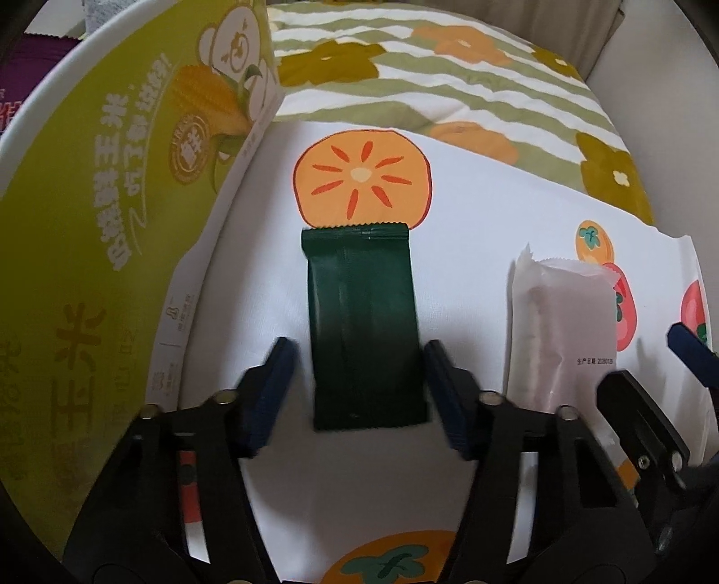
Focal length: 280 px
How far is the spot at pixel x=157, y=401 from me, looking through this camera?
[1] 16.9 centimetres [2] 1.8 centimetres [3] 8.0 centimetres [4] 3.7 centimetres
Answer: 3
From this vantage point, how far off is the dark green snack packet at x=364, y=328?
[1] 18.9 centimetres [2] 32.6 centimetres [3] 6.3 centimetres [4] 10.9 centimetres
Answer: 4
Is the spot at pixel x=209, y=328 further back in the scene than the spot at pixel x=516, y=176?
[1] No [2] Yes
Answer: 1
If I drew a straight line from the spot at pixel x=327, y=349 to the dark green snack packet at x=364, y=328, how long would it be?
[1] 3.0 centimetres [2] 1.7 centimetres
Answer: 2
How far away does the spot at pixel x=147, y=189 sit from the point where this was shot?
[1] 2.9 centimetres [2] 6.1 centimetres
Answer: 2
